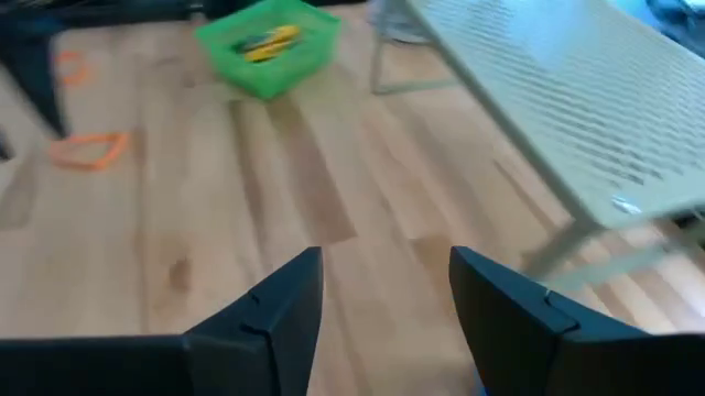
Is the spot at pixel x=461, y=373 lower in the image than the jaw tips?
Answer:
Yes
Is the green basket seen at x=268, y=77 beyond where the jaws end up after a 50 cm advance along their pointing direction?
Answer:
No
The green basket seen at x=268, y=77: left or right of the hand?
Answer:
left
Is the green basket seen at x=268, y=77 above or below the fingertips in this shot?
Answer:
Above
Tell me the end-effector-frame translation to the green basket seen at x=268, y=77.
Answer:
Left: 11.7 cm, up: 4.2 cm, forward: 34.1 cm
